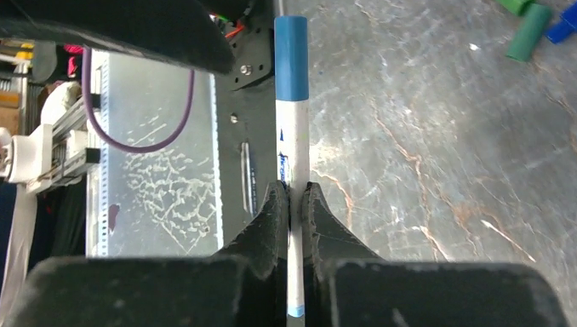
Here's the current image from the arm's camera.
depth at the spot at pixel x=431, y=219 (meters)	0.242
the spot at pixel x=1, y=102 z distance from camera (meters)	3.019
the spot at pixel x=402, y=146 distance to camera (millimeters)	259
